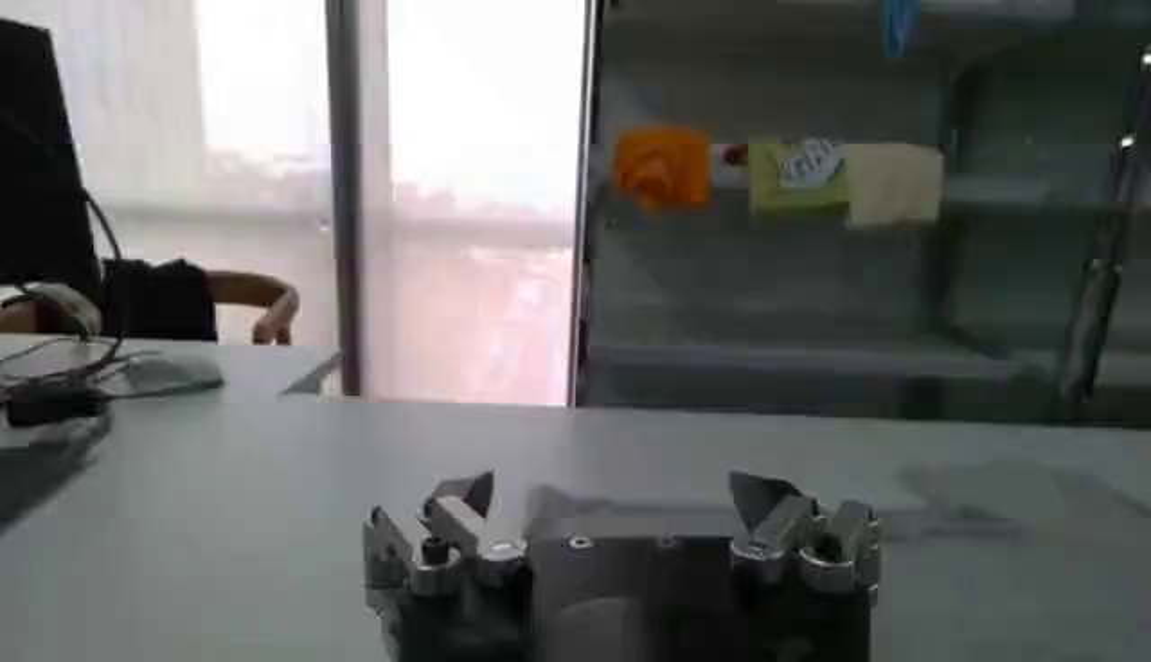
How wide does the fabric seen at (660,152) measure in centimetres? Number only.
17.8

